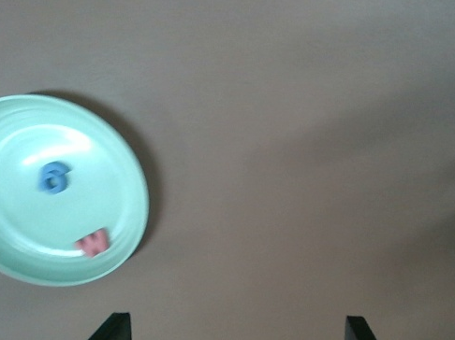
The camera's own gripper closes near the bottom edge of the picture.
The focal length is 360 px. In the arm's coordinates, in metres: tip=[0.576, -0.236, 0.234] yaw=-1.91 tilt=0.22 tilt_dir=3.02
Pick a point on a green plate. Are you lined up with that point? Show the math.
Green plate: at (22, 219)
Spot straight below the gripper: (241, 189)
Error right in the image ≈ -0.236 m
Error up in the image ≈ -0.024 m
Image right, in the arm's axes = (cos(yaw), sin(yaw)) = (cos(-1.91), sin(-1.91)) = (-0.333, -0.943)
Image up, in the arm's axes = (-sin(yaw), cos(yaw)) = (0.943, -0.333)
Move = error right × image right + error up × image up = -0.236 × (-0.333, -0.943) + (-0.024) × (0.943, -0.333) = (0.056, 0.231) m
Target = tip + move = (0.576, -0.236) + (0.056, 0.231) = (0.632, -0.005) m
Distance to move = √(0.056² + 0.231²) = 0.238 m
Lined up (within 0.02 m)? 0.238 ≥ 0.02, so no
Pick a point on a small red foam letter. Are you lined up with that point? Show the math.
Small red foam letter: at (94, 244)
Spot straight below the gripper: (241, 189)
Error right in the image ≈ -0.163 m
Error up in the image ≈ -0.053 m
Image right, in the arm's axes = (cos(yaw), sin(yaw)) = (cos(-1.91), sin(-1.91)) = (-0.333, -0.943)
Image up, in the arm's axes = (-sin(yaw), cos(yaw)) = (0.943, -0.333)
Move = error right × image right + error up × image up = -0.163 × (-0.333, -0.943) + (-0.053) × (0.943, -0.333) = (0.004, 0.171) m
Target = tip + move = (0.576, -0.236) + (0.004, 0.171) = (0.580, -0.065) m
Distance to move = √(0.004² + 0.171²) = 0.171 m
Lined up (within 0.02 m)? 0.171 ≥ 0.02, so no
